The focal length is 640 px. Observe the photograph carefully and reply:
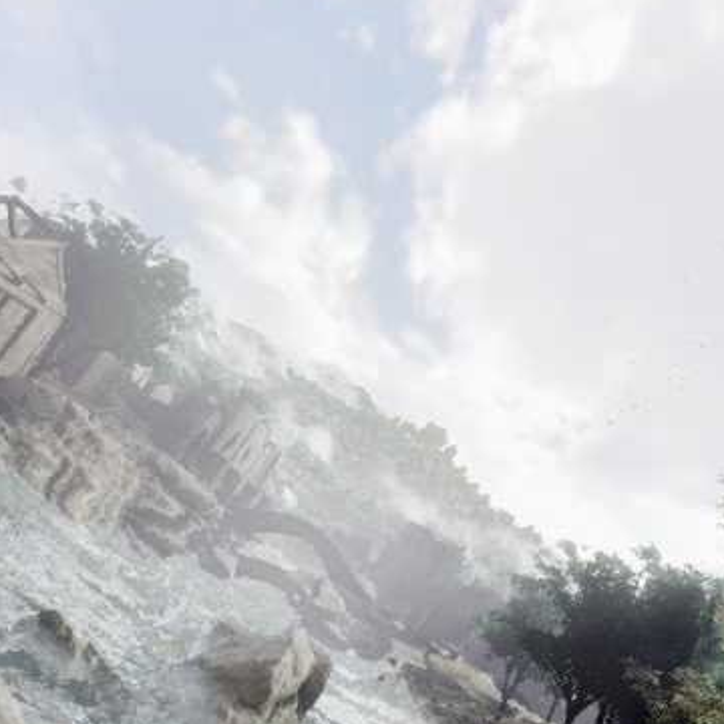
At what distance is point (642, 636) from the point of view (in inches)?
1233

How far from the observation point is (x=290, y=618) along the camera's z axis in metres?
42.4

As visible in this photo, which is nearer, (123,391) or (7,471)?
(7,471)

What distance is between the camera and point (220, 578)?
41.3 meters

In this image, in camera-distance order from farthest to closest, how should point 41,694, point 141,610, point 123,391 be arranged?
point 123,391
point 141,610
point 41,694

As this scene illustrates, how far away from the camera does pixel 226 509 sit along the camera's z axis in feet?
196

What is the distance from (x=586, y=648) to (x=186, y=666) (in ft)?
69.0

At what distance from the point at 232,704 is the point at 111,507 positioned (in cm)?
2178

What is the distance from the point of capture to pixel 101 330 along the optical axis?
4512 centimetres

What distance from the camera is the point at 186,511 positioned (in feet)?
154

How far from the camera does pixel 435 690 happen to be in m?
39.9

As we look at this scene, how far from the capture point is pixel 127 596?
2635cm

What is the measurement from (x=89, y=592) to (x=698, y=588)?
28692 millimetres

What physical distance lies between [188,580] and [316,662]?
17025 millimetres

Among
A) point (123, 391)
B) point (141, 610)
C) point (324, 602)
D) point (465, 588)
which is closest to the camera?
point (141, 610)

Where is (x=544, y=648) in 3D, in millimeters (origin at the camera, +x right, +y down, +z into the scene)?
(8926, 13948, 31905)

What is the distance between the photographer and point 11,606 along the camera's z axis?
1850cm

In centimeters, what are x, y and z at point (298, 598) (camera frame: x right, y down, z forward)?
(-455, 1712, 4782)

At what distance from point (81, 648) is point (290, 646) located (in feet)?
20.4

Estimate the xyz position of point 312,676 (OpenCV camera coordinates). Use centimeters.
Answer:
(-152, 986, 2078)

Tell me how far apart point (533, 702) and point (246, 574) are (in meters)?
31.8

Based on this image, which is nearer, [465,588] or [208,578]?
[208,578]

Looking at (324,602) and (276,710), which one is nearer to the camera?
(276,710)
